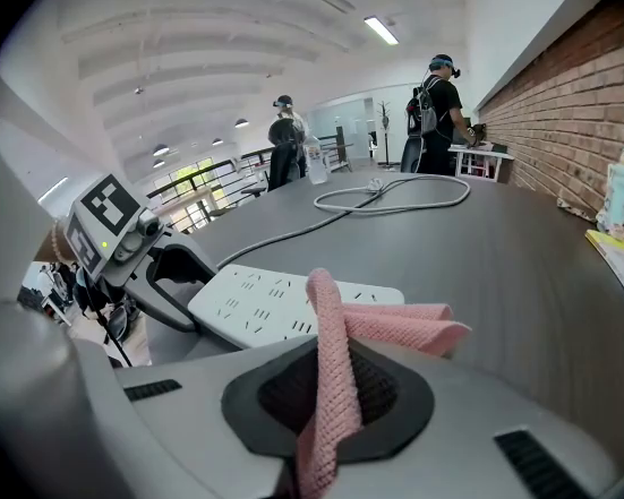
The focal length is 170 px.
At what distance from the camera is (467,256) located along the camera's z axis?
6.78 inches

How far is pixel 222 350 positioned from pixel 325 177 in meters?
0.64

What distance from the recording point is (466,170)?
4.053ft

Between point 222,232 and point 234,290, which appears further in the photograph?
point 222,232

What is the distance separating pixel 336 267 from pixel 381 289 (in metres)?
0.09

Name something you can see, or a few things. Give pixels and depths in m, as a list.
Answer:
- pink cloth (405, 327): 0.095 m

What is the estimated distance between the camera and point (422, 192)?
1.215 ft

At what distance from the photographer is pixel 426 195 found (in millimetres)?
353

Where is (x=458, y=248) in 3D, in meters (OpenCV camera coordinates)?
(0.202, -0.002, 0.188)

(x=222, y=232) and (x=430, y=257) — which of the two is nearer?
(x=430, y=257)

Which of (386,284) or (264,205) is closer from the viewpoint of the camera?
(386,284)

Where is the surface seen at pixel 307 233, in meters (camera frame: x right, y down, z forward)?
(-0.009, -0.030, 0.320)

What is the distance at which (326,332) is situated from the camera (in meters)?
0.09

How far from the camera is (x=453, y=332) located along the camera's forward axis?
0.281 feet

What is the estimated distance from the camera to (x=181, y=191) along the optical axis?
8.638 ft

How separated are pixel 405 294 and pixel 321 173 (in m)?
0.58

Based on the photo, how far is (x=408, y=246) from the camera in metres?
0.22

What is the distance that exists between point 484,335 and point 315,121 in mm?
6265
